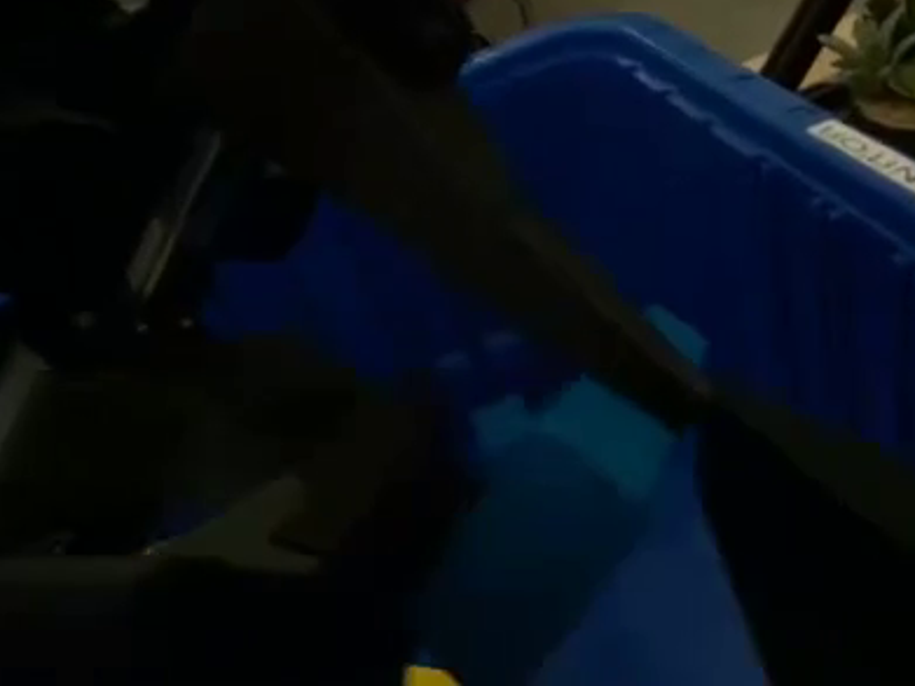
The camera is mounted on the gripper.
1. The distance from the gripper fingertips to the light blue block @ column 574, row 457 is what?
The Euclidean distance from the gripper fingertips to the light blue block @ column 574, row 457 is 11 mm.
